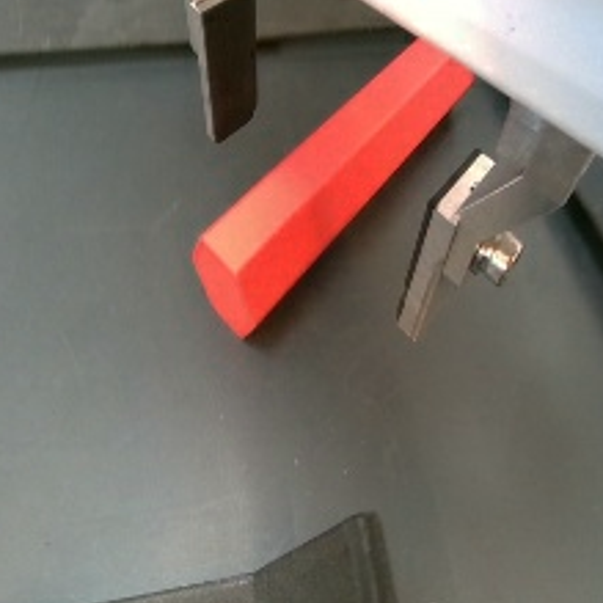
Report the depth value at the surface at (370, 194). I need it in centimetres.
17.3

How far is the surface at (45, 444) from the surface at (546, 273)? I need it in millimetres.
192

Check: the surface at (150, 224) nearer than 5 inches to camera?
No.

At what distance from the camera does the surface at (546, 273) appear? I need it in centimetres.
17.7

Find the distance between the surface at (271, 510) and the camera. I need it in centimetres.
13.1

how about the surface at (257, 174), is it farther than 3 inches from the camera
Yes.

